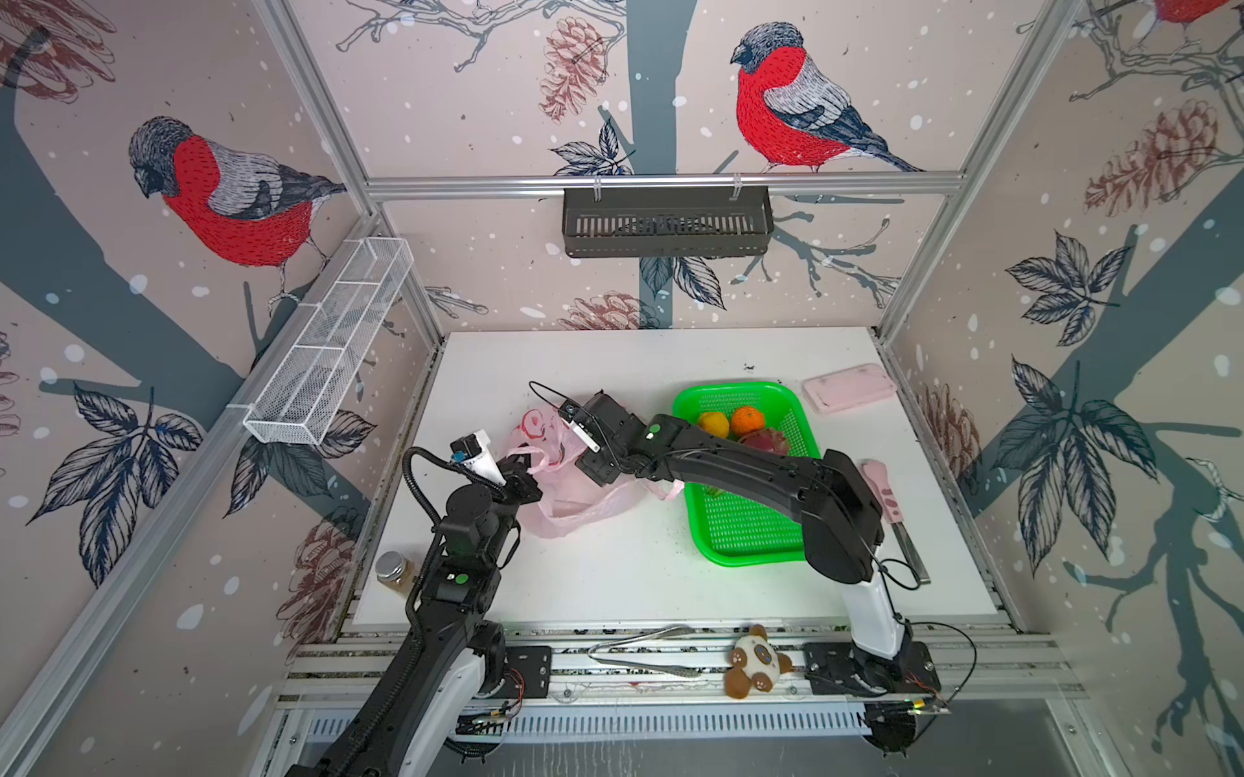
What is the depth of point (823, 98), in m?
0.876
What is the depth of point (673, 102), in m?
0.888
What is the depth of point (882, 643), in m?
0.616
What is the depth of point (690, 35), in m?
0.807
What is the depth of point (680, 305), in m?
1.241
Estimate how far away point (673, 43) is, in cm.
81.6
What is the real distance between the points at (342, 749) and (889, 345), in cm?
135.3
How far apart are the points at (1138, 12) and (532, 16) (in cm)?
86.5
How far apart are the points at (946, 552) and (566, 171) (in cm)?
105.3
